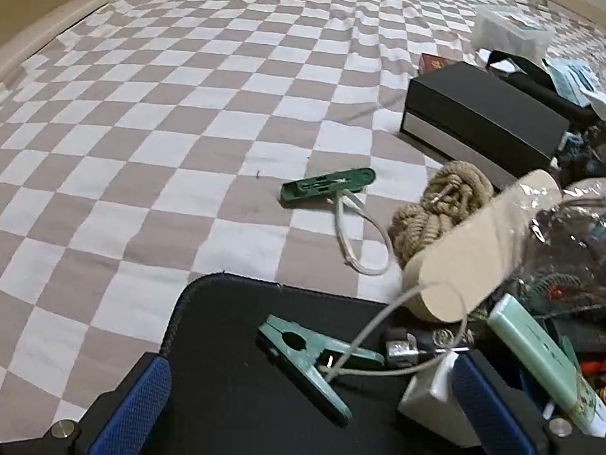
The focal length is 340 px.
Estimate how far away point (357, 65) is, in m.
0.314
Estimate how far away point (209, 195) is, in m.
0.189
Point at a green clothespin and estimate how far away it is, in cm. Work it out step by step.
Pixel: (351, 180)
Edge pixels: (280, 196), (375, 176)
Size in the image = √((375 − 280)² + (196 − 176)²) = 97 px
True size ≈ 5.4 cm
Distance = focal length × true size / size in the image = 340 × 5.4 / 97 = 18.9 cm
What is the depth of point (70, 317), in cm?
13.4
